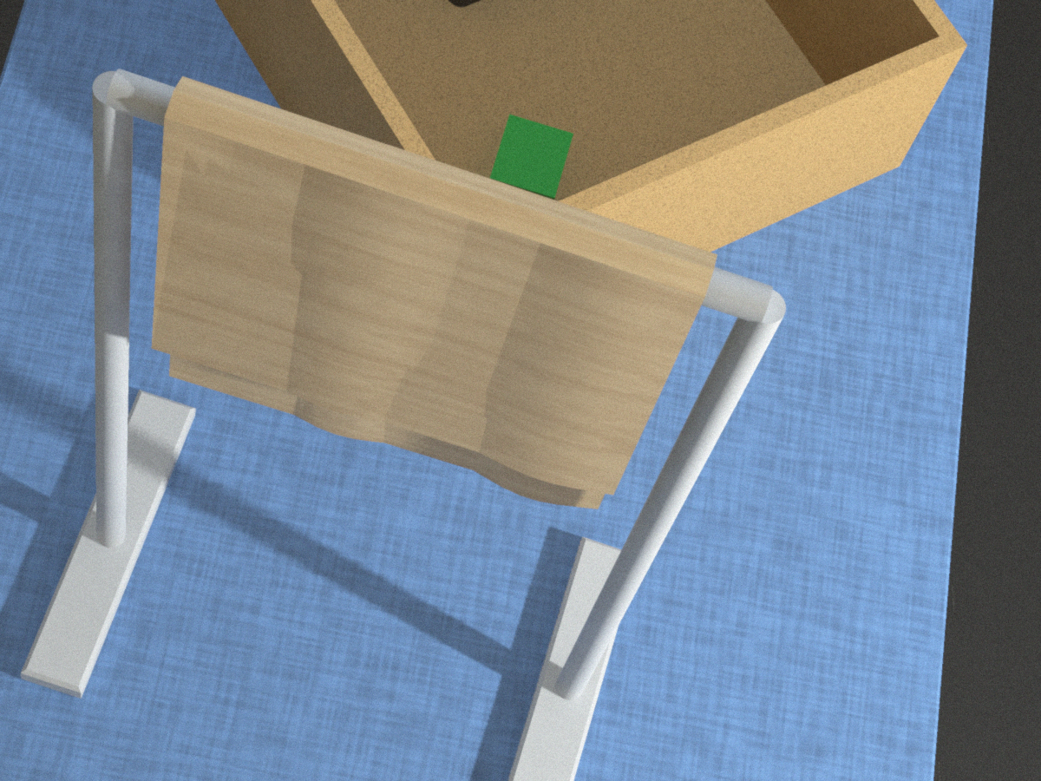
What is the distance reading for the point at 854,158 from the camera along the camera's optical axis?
1.292 m

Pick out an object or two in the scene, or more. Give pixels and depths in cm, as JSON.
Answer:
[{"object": "block", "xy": [532, 156], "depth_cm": 128.0}]

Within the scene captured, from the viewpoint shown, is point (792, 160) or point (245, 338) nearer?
point (245, 338)

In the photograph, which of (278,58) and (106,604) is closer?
(106,604)

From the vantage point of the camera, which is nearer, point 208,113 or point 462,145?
point 208,113

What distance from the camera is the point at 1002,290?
7.356ft

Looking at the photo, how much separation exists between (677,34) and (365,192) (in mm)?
585

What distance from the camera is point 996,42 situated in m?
2.374

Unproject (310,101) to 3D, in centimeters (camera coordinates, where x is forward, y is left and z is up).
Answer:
(124.7, 11.0, 15.2)

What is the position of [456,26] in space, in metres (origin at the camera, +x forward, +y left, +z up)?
(1.335, 0.036, 0.205)

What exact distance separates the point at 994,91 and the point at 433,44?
114.8 cm

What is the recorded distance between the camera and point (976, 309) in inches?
87.72

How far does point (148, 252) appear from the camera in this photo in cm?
124.4

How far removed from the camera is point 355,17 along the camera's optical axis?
52.23 inches

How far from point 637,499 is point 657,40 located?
287 millimetres

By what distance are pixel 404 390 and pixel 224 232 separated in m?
0.105

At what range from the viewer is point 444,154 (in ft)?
4.251

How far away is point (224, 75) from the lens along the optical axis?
1300 millimetres
